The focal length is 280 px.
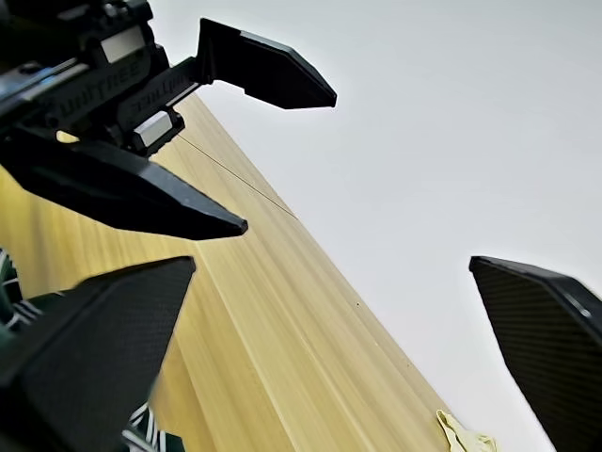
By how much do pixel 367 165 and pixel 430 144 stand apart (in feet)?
0.50

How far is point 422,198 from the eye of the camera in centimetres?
67.8

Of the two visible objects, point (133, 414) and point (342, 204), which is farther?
point (342, 204)

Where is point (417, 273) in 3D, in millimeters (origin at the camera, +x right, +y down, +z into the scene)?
(256, 73, 666)

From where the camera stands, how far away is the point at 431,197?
0.67m

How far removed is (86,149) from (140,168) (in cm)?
1.9

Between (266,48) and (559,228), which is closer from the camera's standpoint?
(266,48)

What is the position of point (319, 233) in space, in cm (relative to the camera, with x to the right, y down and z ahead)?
(3.3, -2.5, 78.2)

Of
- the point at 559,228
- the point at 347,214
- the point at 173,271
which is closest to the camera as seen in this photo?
the point at 173,271

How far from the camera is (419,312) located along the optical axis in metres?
0.65

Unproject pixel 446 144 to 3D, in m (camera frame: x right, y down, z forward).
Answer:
(0.317, -0.223, 0.653)

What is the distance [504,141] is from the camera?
602mm

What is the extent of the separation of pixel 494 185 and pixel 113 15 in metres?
0.68

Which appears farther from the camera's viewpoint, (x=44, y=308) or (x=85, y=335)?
(x=44, y=308)

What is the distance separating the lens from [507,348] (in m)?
0.08

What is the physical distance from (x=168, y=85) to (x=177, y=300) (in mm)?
131

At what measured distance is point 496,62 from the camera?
2.054 feet

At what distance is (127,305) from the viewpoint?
0.201ft

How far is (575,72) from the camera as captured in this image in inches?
22.12

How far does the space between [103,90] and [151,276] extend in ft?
0.33

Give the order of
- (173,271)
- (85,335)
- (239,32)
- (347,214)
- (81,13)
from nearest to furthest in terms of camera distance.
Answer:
(85,335) → (173,271) → (81,13) → (239,32) → (347,214)

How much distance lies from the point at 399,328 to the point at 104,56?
2.255 feet

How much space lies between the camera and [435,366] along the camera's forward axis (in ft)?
2.05
